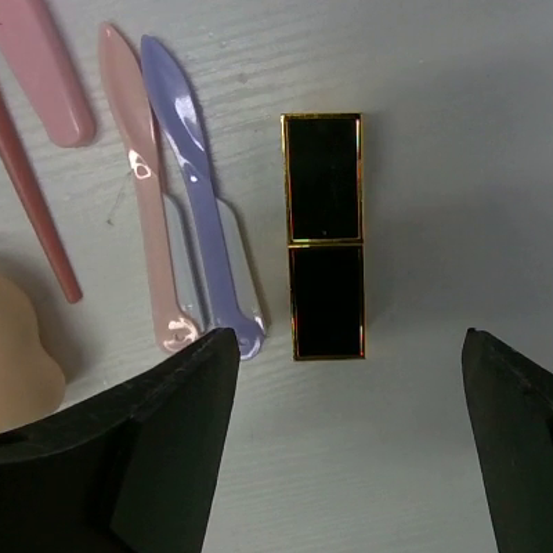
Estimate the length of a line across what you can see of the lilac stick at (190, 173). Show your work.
True span ≈ 10.5 cm
Opposite edges: (149, 36), (246, 358)
Span in pixels = √((246 - 149)² + (358 - 36)²) = 336 px
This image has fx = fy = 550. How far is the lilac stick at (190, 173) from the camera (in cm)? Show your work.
Distance = focal length · true span / span in pixels = 550 · 10.5 / 336 = 17.2 cm
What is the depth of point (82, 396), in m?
0.190
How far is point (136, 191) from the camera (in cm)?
17.3
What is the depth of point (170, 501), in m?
0.097
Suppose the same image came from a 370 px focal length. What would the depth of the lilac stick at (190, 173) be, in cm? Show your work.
Distance = focal length · true span / span in pixels = 370 · 10.5 / 336 = 11.6 cm
